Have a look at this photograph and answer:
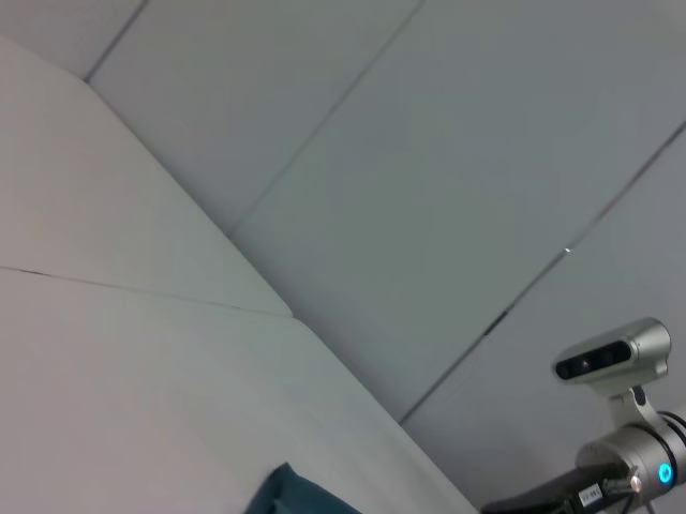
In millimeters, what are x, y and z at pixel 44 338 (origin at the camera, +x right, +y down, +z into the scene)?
(-191, 51, 433)

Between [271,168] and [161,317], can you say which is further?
[271,168]

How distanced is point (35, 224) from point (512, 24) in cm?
66.3

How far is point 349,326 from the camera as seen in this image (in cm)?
93.7

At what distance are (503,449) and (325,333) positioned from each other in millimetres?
287

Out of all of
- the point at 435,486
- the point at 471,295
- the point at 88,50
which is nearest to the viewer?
the point at 435,486

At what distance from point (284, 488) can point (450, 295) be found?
1.550 ft

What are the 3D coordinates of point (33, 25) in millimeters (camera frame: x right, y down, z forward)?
(-466, -366, 1017)

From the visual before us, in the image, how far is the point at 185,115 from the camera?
1.080 metres

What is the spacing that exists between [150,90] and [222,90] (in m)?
0.140

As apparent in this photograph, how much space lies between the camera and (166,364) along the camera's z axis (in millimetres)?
522

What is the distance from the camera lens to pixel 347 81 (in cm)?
97.7

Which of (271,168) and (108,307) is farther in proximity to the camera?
(271,168)

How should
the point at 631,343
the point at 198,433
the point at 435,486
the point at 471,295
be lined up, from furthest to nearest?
the point at 471,295 → the point at 435,486 → the point at 631,343 → the point at 198,433

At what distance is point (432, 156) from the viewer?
918 mm

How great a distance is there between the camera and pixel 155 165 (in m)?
1.024

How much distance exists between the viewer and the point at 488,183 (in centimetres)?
88.6

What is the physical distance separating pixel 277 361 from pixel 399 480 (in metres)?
0.179

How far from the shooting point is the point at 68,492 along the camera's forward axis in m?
0.336

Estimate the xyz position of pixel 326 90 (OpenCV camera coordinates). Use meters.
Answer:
(-0.014, -0.260, 0.989)

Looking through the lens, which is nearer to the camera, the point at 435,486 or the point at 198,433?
the point at 198,433

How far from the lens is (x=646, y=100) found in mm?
826

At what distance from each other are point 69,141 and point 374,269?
17.06 inches
